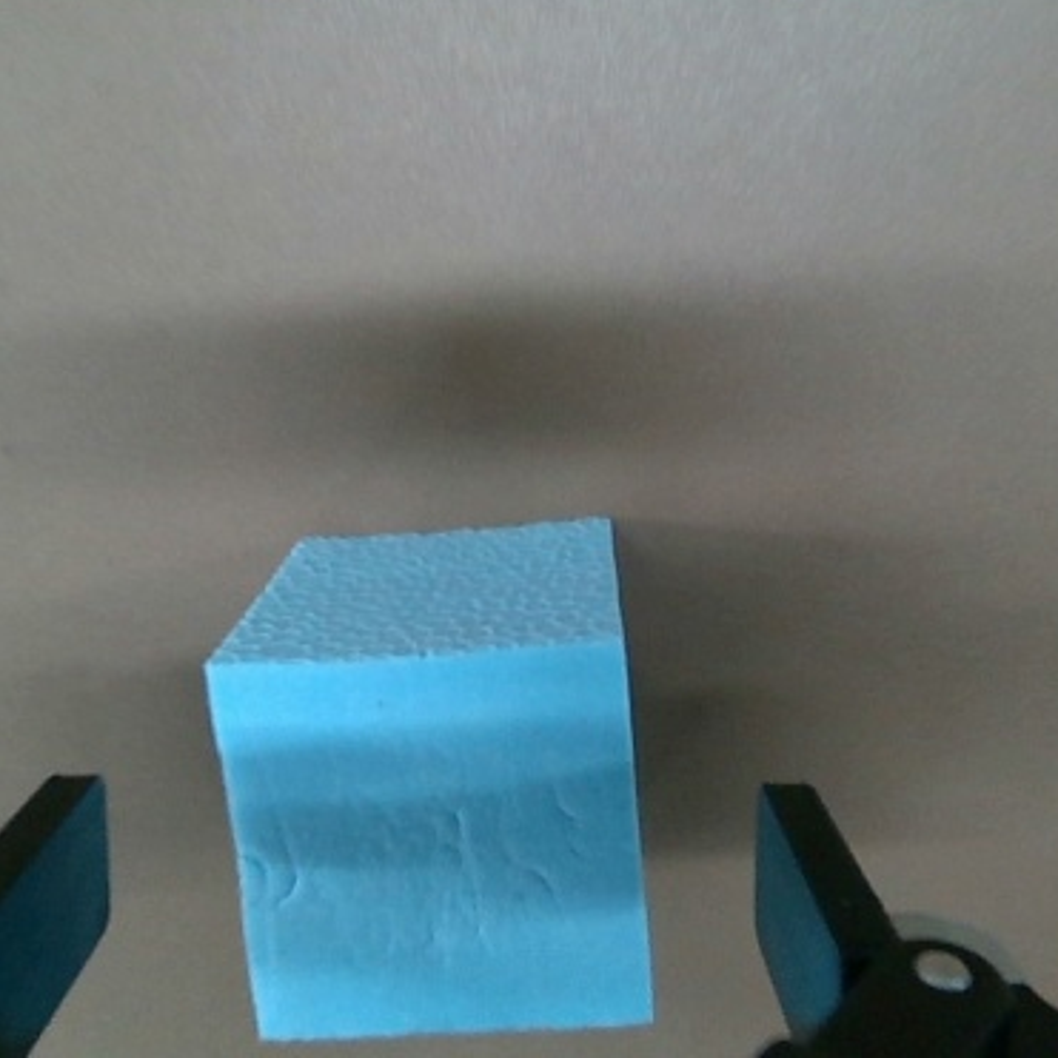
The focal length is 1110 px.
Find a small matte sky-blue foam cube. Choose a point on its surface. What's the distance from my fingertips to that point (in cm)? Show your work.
Where the fingertips would meet: pixel (435, 803), depth ≈ 16.4 cm
Small matte sky-blue foam cube: pixel (417, 688), depth ≈ 14.9 cm
Forward = object depth - fingertip depth = 14.9 - 16.4 = -1.5 cm
Right of the fingertips ≈ -0.1 cm
Down from the fingertips ≈ -2.1 cm
Straight-line distance = sqrt(forward^2 + right^2 + down^2) = sqrt((-1.5)^2 + (-0.1)^2 + (-2.1)^2) = 2.6 cm
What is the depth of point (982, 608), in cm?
20.6
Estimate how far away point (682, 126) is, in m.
0.191
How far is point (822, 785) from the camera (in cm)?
21.6
